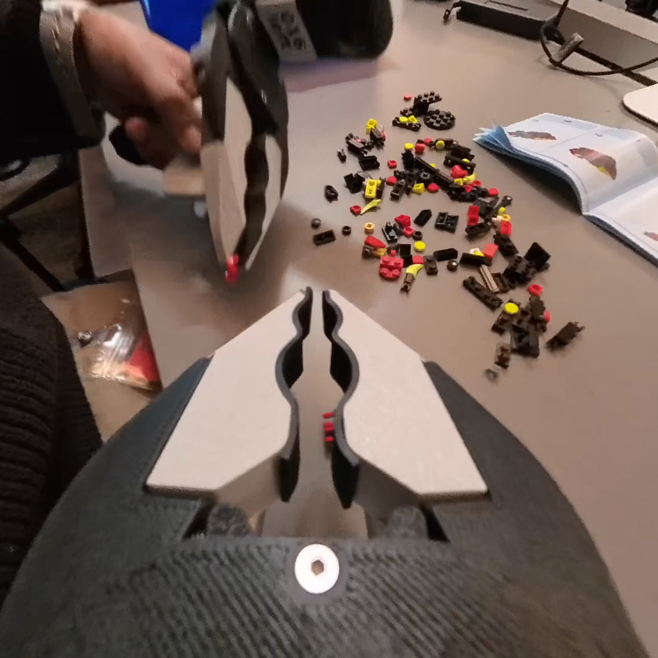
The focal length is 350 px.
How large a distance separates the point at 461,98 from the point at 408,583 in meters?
0.473

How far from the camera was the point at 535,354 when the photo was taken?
0.219m

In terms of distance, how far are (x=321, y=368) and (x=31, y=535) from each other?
0.149 metres

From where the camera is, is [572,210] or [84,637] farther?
[572,210]

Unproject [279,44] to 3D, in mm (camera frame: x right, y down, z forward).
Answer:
(-34, -193, 237)

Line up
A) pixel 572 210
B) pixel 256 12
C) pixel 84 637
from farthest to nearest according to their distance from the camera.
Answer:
pixel 572 210
pixel 256 12
pixel 84 637

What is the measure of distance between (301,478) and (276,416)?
119mm

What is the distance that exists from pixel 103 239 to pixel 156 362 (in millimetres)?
730

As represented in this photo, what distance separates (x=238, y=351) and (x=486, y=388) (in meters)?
0.166

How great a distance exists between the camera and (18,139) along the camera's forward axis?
233 mm

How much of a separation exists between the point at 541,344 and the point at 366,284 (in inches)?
4.64

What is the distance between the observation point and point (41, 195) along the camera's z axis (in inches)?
46.86

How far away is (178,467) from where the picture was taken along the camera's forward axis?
67 mm

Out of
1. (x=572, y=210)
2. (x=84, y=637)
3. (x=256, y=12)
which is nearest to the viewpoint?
(x=84, y=637)

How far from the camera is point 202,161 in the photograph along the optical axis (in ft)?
0.633

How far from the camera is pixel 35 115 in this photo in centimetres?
22.4

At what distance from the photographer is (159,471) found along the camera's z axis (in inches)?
2.61

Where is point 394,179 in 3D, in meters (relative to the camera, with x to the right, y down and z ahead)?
(0.057, -0.131, 0.312)

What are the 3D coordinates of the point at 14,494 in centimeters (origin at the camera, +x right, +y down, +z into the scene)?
(-12.3, 6.5, 13.6)

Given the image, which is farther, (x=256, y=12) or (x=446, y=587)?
(x=256, y=12)

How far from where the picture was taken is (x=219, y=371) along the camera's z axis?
0.296ft

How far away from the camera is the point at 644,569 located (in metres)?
0.164
